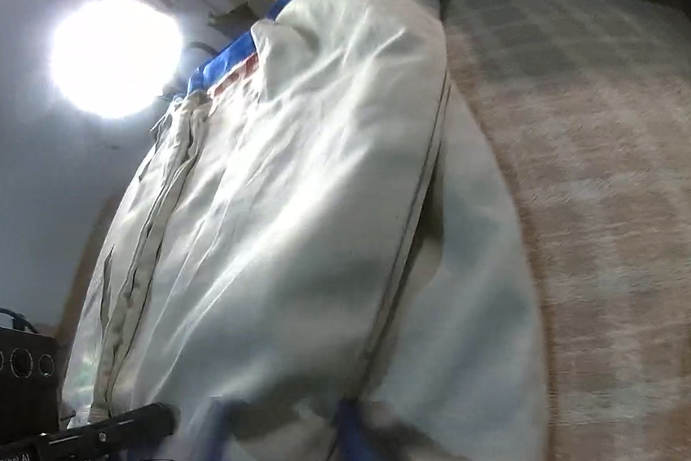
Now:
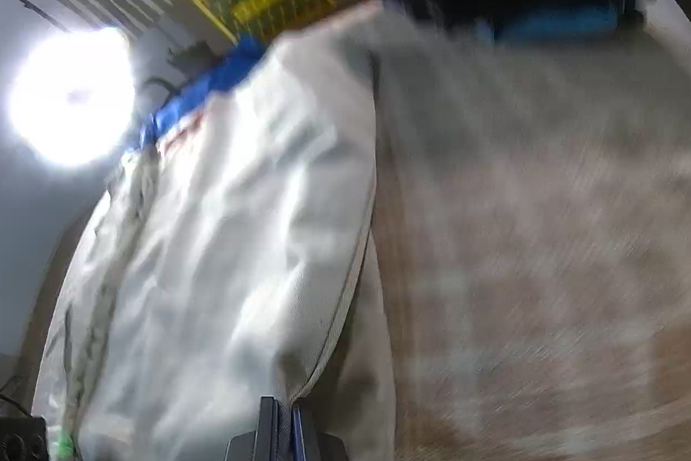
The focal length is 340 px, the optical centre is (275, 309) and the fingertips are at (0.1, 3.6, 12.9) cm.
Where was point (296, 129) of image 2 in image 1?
[362, 27]
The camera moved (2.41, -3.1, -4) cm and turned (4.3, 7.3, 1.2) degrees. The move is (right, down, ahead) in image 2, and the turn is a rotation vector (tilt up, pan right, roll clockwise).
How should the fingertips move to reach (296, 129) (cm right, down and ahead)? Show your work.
Match in image 1: (362, 27)
Lens distortion: too large to triangulate
Estimated depth ~ 20.2 cm
Right of the camera ~ 1.4 cm
Down from the camera ~ -11.9 cm
From the fingertips = (right, down, depth) - fingertips = (1.4, -11.9, 20.2) - (0.1, 3.6, 12.9) = (1.3, -15.5, 7.3) cm
Is that point where the fingertips would close? no
